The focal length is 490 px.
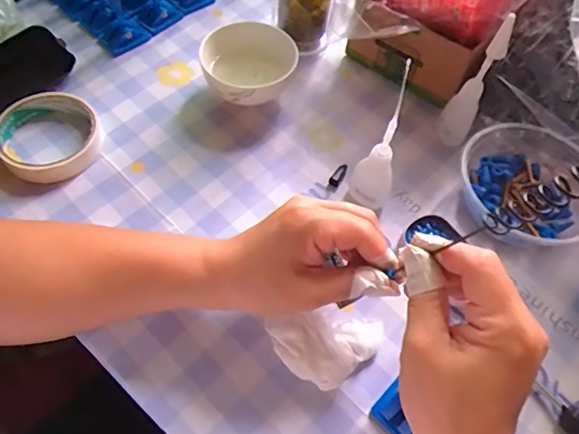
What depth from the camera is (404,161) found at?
457mm

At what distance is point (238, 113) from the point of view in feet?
1.520

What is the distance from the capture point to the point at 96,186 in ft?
1.362

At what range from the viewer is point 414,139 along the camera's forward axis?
0.468m

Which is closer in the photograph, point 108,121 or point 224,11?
point 108,121

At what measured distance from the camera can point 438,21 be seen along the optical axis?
431mm

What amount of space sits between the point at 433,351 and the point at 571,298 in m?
0.208

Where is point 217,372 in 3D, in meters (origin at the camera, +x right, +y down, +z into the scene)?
(-0.050, 0.109, 0.344)

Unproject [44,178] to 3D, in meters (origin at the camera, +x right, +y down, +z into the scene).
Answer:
(-0.207, -0.032, 0.411)

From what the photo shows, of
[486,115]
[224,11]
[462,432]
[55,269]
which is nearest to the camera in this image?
[462,432]

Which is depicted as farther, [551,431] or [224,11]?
[224,11]

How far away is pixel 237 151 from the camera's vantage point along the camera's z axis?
1.456 feet

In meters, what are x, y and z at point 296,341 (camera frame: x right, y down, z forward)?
(0.005, 0.087, 0.343)

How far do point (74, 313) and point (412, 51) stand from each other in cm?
35.7

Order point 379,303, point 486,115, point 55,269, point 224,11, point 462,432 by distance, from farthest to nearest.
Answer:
point 224,11
point 486,115
point 379,303
point 55,269
point 462,432

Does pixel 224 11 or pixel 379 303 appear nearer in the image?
pixel 379 303

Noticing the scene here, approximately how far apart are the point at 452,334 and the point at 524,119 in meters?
0.250

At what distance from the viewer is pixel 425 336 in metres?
0.254

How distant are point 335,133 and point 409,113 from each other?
0.077m

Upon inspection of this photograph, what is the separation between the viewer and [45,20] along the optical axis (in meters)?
0.519

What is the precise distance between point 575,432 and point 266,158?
308mm

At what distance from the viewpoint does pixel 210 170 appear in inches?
16.90

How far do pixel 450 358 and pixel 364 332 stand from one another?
0.119m
